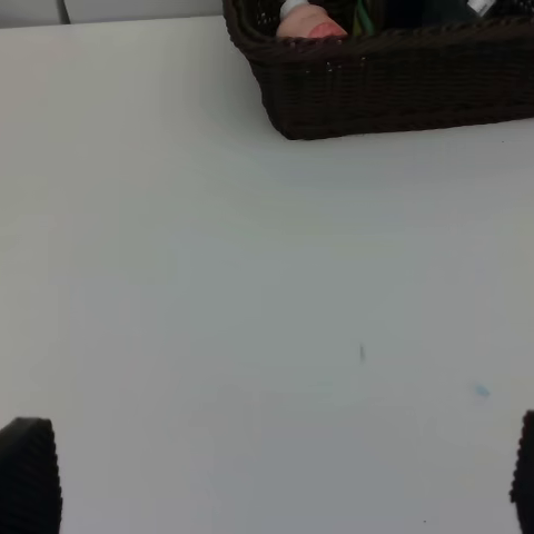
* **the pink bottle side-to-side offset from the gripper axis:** right by 2.7 cm
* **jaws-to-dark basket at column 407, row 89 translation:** right by 9.6 cm / up by 0.7 cm / forward by 38.1 cm
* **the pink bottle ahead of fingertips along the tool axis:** 42.1 cm
